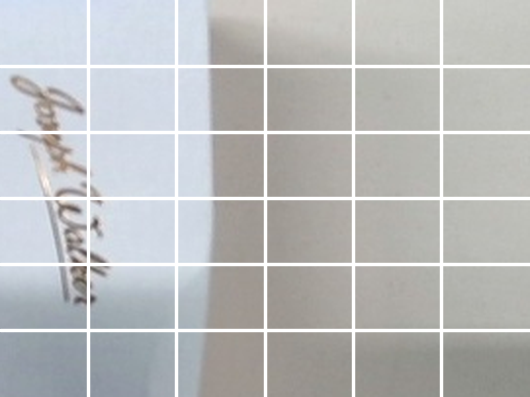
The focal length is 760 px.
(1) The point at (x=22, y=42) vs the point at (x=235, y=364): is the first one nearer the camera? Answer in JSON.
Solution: {"answer": true}
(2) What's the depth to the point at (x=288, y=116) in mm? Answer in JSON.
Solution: {"answer_mm": 225}
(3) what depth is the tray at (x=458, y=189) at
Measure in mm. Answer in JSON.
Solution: {"answer_mm": 231}
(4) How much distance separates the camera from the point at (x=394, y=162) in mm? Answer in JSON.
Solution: {"answer_mm": 229}
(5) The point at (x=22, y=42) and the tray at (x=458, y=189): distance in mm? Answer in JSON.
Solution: {"answer_mm": 161}
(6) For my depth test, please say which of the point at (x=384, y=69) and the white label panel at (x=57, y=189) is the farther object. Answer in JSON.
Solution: {"answer": "point at (x=384, y=69)"}
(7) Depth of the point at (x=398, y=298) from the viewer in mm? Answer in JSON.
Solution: {"answer_mm": 231}
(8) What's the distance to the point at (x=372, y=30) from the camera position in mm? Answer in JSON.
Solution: {"answer_mm": 226}
